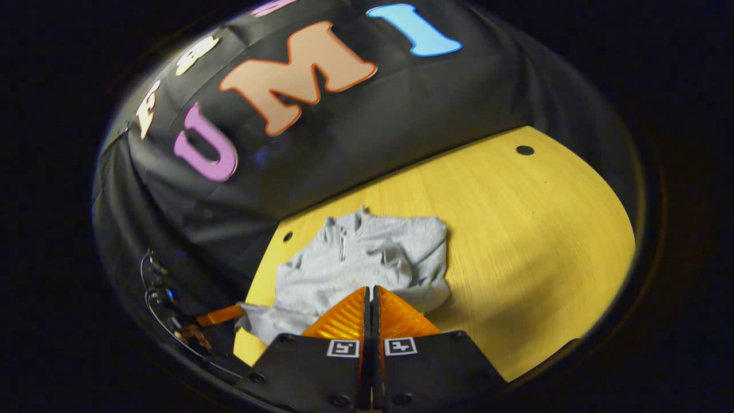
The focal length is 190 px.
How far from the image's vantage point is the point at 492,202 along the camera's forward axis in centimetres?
31.8

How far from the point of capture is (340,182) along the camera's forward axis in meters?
0.579

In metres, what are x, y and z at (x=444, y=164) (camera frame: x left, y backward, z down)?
(-0.222, -0.489, -0.152)

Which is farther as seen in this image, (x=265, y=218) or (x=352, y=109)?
(x=265, y=218)

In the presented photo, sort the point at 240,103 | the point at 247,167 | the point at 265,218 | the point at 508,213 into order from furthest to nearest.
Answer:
the point at 265,218, the point at 247,167, the point at 240,103, the point at 508,213

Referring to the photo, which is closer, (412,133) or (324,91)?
(324,91)

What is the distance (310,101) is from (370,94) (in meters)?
0.158

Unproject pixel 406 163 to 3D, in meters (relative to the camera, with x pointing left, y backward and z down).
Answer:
(-0.125, -0.564, -0.171)

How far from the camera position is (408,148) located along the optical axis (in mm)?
486

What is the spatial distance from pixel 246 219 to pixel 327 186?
361mm

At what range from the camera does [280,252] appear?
23.93 inches

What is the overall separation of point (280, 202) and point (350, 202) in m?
0.268

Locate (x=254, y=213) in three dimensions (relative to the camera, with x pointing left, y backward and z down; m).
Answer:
(0.436, -0.614, 0.009)

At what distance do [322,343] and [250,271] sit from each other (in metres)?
0.925

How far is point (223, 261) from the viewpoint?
2.065 ft

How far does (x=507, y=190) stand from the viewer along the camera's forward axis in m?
0.313

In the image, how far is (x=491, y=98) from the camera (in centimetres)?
34.0

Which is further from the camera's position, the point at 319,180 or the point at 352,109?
the point at 319,180

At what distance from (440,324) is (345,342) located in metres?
0.227

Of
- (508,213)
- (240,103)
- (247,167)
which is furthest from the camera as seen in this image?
(247,167)

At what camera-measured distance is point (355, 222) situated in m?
0.482

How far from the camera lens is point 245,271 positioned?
72.6cm

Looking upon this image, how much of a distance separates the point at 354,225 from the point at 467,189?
0.984ft
